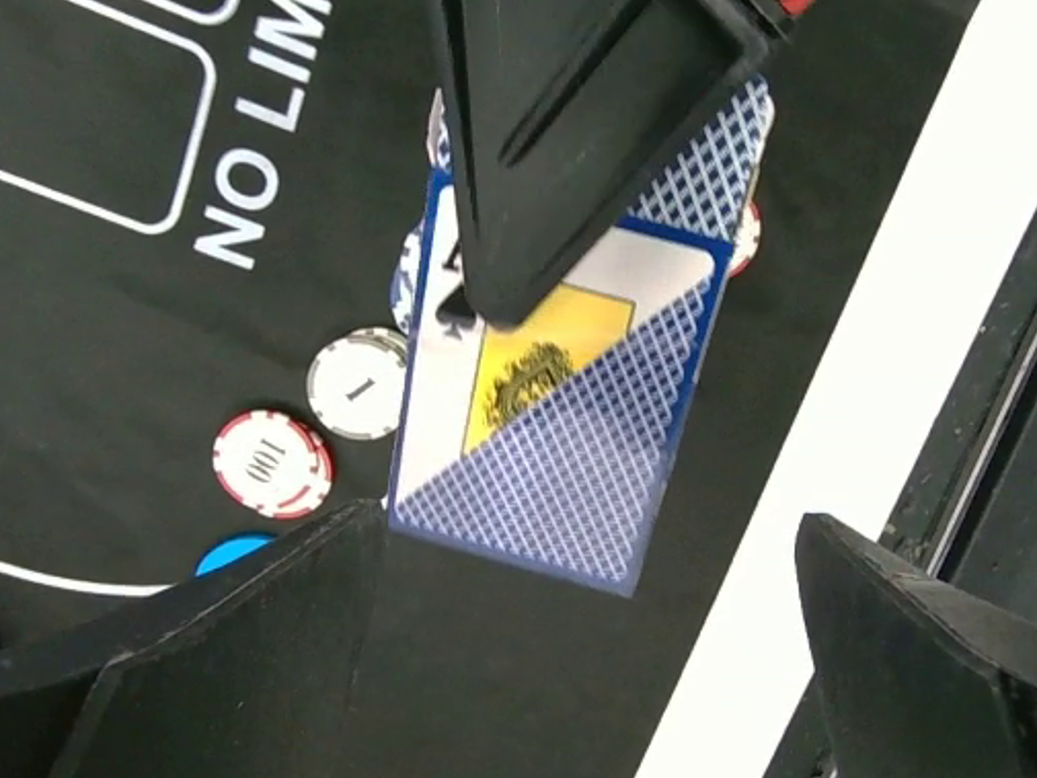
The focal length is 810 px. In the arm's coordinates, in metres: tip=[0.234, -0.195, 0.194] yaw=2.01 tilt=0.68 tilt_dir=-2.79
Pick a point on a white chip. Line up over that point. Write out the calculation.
White chip: at (360, 372)
Spot straight below the gripper: (582, 475)
Offset right in the picture ≈ -0.081 m
Offset up in the picture ≈ 0.006 m
Picture right, in the arm's axes = (cos(yaw), sin(yaw)) = (cos(2.01), sin(2.01)) = (-0.425, 0.905)
Picture up, in the arm's axes = (-sin(yaw), cos(yaw)) = (-0.905, -0.425)
Move = offset right · picture right + offset up · picture up = -0.081 · (-0.425, 0.905) + 0.006 · (-0.905, -0.425) = (0.029, -0.076) m
Target = tip + move = (0.234, -0.195) + (0.029, -0.076) = (0.263, -0.271) m
Length of the move = √(0.029² + (-0.076)²) = 0.081 m
Lined up already (within 0.02 m)? 0.081 ≥ 0.02, so no
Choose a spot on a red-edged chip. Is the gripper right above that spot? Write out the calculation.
Red-edged chip: at (270, 460)
Spot straight below the gripper: (582, 475)
Offset right in the picture ≈ -0.120 m
Offset up in the picture ≈ -0.029 m
Picture right, in the arm's axes = (cos(yaw), sin(yaw)) = (cos(2.01), sin(2.01)) = (-0.425, 0.905)
Picture up, in the arm's axes = (-sin(yaw), cos(yaw)) = (-0.905, -0.425)
Move = offset right · picture right + offset up · picture up = -0.120 · (-0.425, 0.905) + (-0.029) · (-0.905, -0.425) = (0.077, -0.096) m
Target = tip + move = (0.234, -0.195) + (0.077, -0.096) = (0.311, -0.291) m
Length of the move = √(0.077² + (-0.096)²) = 0.123 m
Lined up (within 0.02 m)? 0.123 ≥ 0.02, so no
